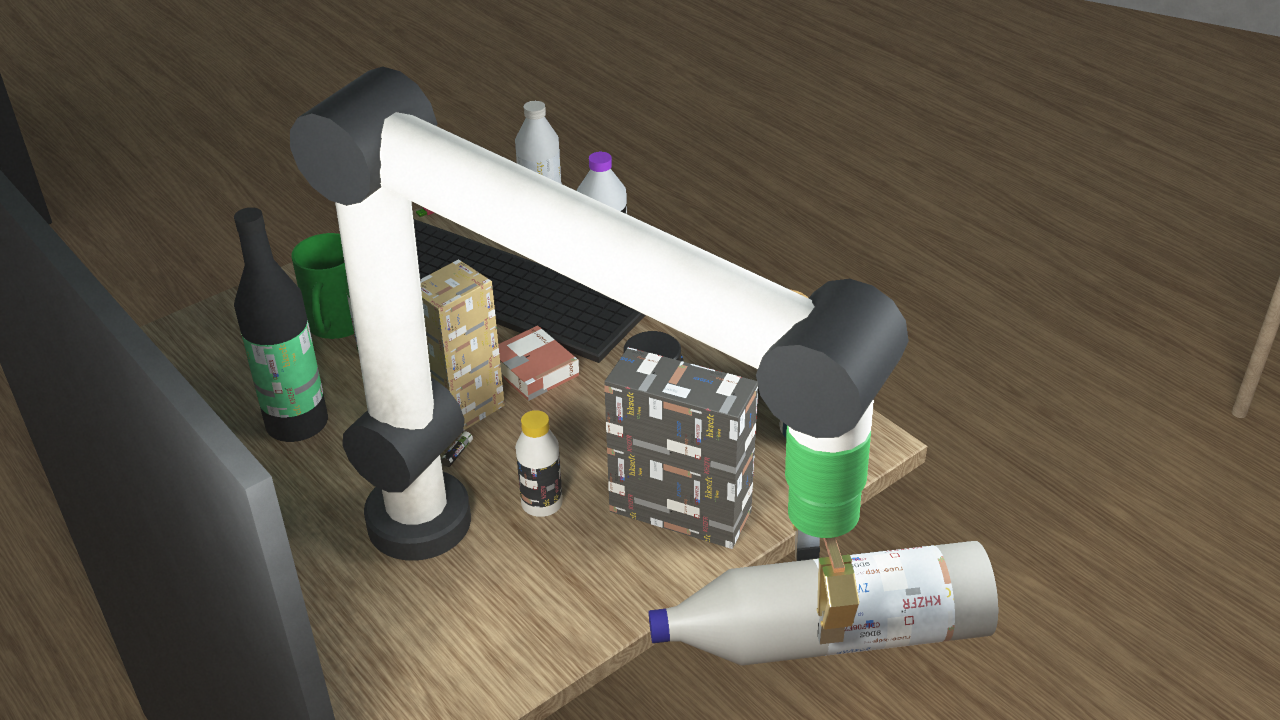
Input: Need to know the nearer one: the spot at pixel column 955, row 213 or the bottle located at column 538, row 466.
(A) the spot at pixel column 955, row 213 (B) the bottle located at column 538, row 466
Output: B
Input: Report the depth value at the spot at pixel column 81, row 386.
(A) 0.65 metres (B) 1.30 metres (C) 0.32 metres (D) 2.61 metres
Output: B
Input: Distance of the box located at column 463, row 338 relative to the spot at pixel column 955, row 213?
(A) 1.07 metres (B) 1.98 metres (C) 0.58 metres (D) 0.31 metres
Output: B
